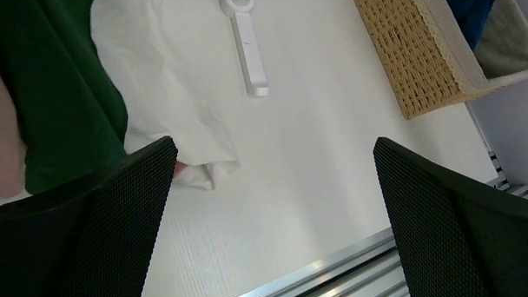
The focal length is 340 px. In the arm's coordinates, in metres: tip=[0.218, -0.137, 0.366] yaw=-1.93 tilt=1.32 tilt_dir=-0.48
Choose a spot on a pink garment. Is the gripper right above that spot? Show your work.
Pink garment: pixel (12, 149)
Going straight down, the gripper lands at: (166, 218)
Gap right in the image ≈ -0.127 m
Gap up in the image ≈ 0.016 m
Image right, in the arm's axes = (cos(yaw), sin(yaw)) = (cos(-1.93), sin(-1.93)) = (-0.352, -0.936)
Image up, in the arm's axes = (-sin(yaw), cos(yaw)) = (0.936, -0.352)
Move = gap right × image right + gap up × image up = -0.127 × (-0.352, -0.936) + 0.016 × (0.936, -0.352) = (0.060, 0.113) m
New position = tip + move = (0.218, -0.137) + (0.060, 0.113) = (0.278, -0.024) m
Length of the move = √(0.060² + 0.113²) = 0.128 m
Lined up (within 0.02 m)? 0.128 ≥ 0.02, so no
